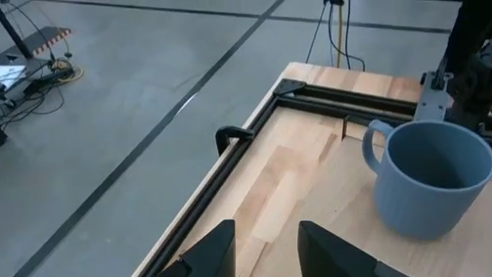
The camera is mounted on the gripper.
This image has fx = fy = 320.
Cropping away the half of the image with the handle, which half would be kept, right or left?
Left.

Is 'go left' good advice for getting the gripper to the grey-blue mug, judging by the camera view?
No.

